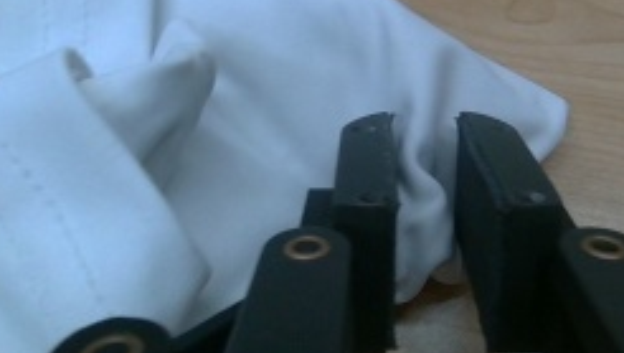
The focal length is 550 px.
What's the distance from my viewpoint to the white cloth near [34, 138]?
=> 81 mm
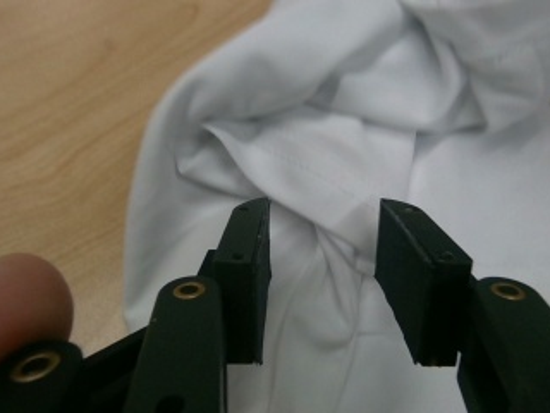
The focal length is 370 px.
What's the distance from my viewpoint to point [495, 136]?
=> 134 mm
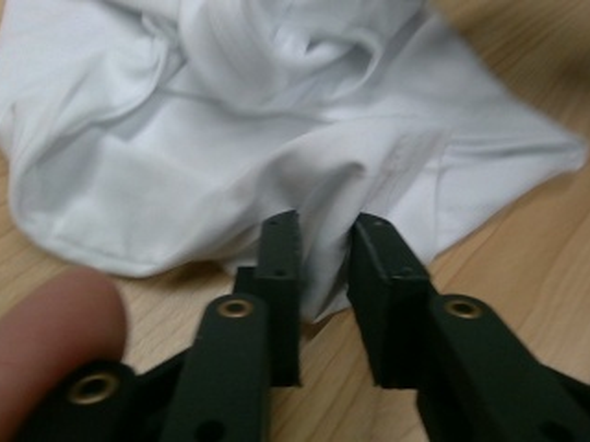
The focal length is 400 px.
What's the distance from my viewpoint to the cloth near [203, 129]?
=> 122 mm
